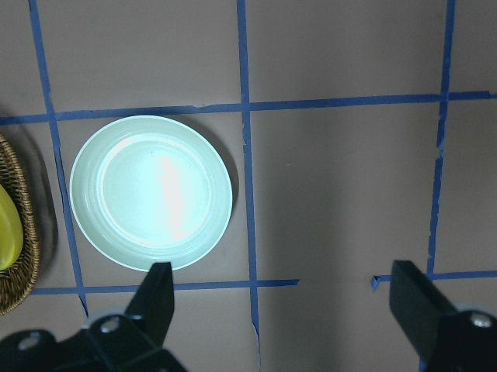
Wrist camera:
Q1. Left/right offset of the pale mint plate at <151, 185> with respect to the end effector?
Options: 0.148 m to the left | 0.148 m to the right
A1. 0.148 m to the left

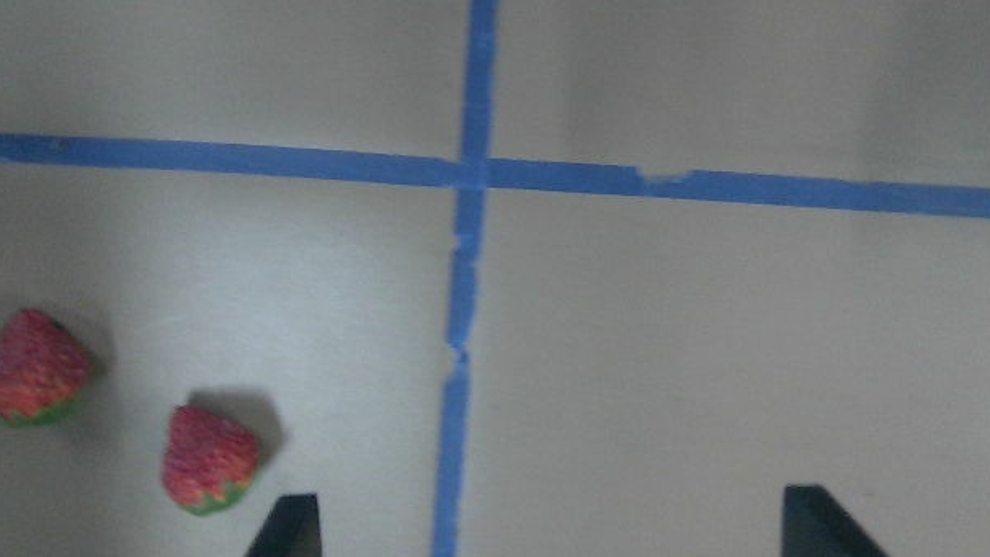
Q2. Left/right offset of the strawberry at <35, 371> with respect to the end effector?
Options: 0.161 m to the left | 0.161 m to the right
A2. 0.161 m to the left

